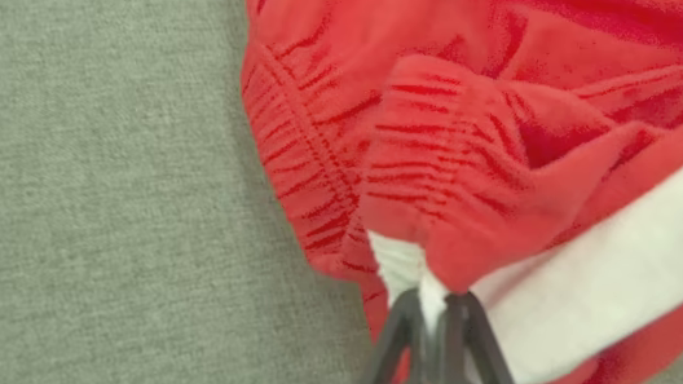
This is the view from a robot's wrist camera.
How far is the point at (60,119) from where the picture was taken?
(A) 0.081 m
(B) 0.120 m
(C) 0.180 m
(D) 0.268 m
C

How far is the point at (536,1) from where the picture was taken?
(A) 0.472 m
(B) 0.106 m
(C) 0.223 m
C

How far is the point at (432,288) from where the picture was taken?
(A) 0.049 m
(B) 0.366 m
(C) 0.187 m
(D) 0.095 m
D

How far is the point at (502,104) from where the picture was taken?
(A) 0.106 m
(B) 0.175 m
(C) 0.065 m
A

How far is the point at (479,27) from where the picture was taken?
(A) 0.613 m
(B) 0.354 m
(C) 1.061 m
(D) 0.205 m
D

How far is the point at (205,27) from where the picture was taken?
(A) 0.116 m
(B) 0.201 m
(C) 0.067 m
B

